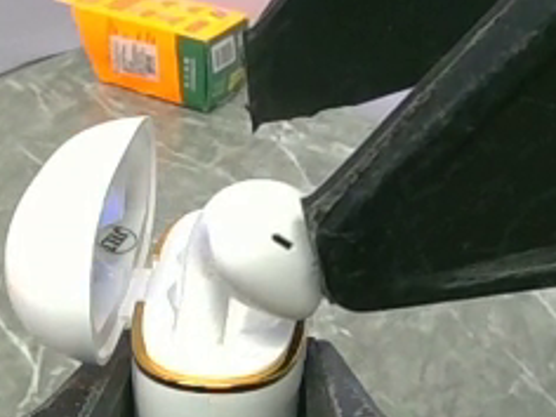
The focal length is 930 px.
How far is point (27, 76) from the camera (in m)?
0.84
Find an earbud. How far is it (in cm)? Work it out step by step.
Location: (250, 253)
Edges: (222, 191), (250, 308)
Apparent size = √((250 − 222)² + (308 − 191)²) = 120 px
Physical size ≈ 1.4 cm
Distance = focal length × physical size / apparent size = 930 × 1.4 / 120 = 10.8 cm
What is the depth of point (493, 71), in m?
0.09
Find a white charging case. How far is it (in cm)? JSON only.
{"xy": [217, 401], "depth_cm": 11.2}
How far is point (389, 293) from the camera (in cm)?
10.4
